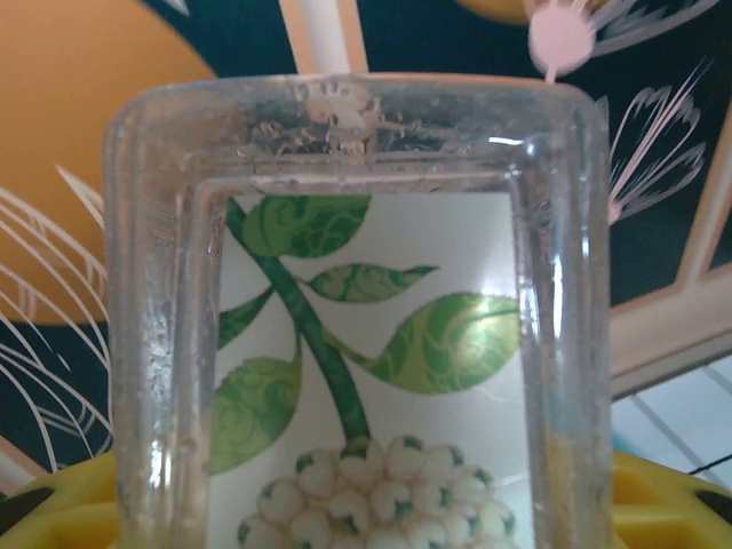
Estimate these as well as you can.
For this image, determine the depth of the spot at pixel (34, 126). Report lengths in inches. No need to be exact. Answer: 10 inches
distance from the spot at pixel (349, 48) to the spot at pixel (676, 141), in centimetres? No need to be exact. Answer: 30 centimetres
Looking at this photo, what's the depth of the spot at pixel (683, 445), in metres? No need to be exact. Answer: 0.48 metres
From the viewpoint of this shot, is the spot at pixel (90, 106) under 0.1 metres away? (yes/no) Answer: no
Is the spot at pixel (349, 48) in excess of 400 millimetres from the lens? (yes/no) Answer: no
